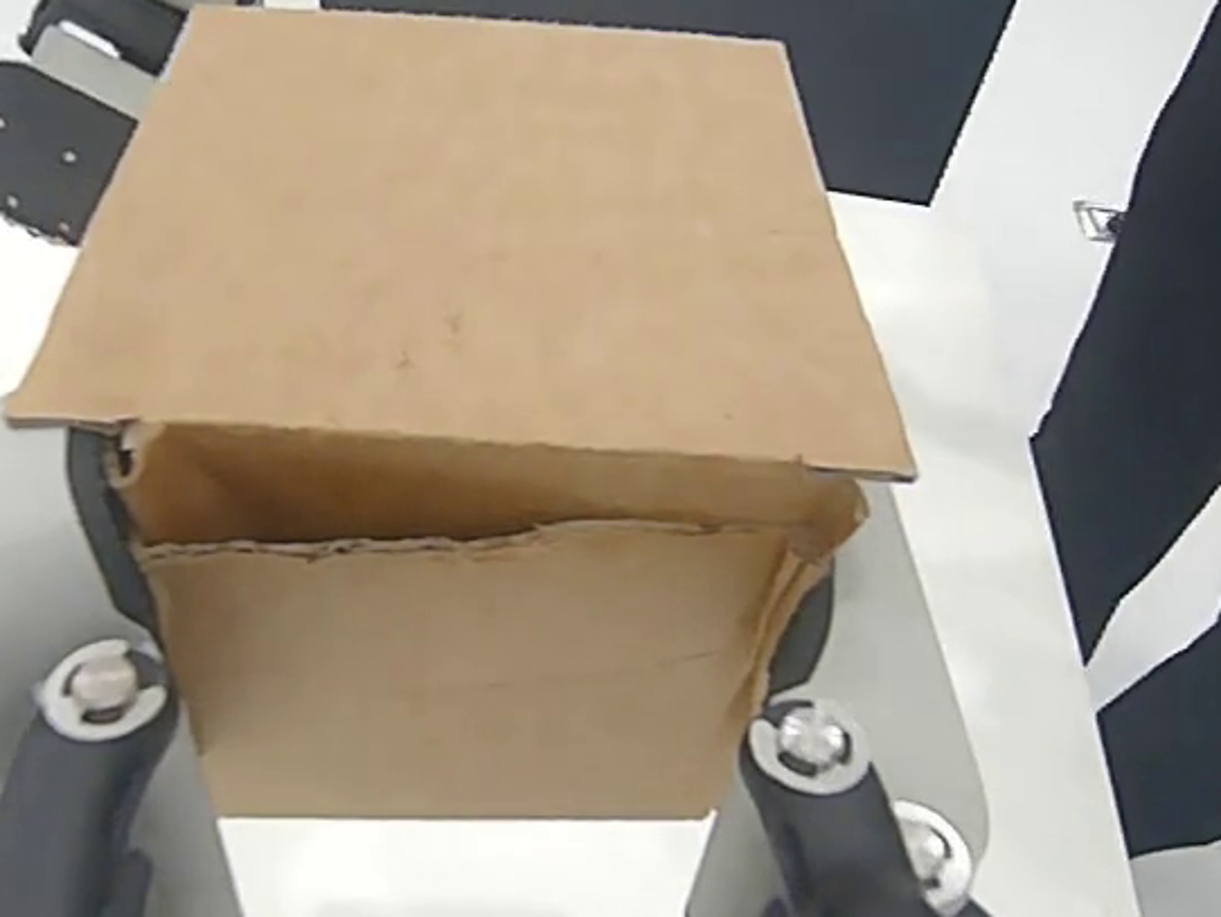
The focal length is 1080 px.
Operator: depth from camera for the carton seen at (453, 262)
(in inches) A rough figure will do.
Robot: 4 inches
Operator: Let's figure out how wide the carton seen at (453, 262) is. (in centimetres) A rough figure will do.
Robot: 8 centimetres
